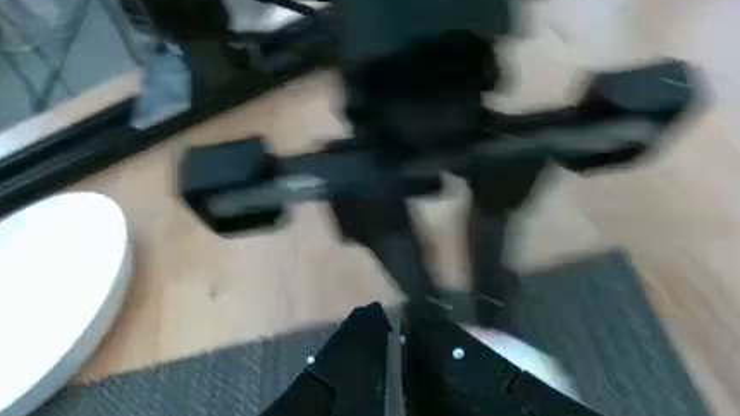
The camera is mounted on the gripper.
Q1. Depth estimate for the spot at pixel (462, 97), please.
(A) 19 cm
(B) 37 cm
(C) 10 cm
(D) 73 cm
A1. (A) 19 cm

Q2. How far off is the spot at pixel (245, 387) from the spot at pixel (202, 205)?
(A) 11 cm
(B) 17 cm
A2. (A) 11 cm

Q3. camera to the spot at pixel (202, 205) distance pls
(A) 20 cm
(B) 38 cm
A3. (A) 20 cm

Q4. What's the depth of the spot at pixel (575, 69) in this frame?
(A) 10 cm
(B) 65 cm
(C) 19 cm
(D) 35 cm
A4. (D) 35 cm

Q5. Checking: how far is the spot at pixel (245, 387) from my camera right now?
(A) 27 cm
(B) 18 cm
(C) 40 cm
(D) 61 cm
A5. (A) 27 cm

Q6. Distance of the spot at pixel (326, 372) from the lens?
(A) 5 cm
(B) 7 cm
A6. (B) 7 cm

Q7. Taking depth into account, what's the distance between the spot at pixel (462, 97) and the spot at pixel (575, 69)?
(A) 19 cm
(B) 9 cm
(C) 5 cm
(D) 40 cm
A7. (A) 19 cm

Q8. What distance is the spot at pixel (613, 272) from the camera at?
(A) 43 cm
(B) 25 cm
A8. (B) 25 cm

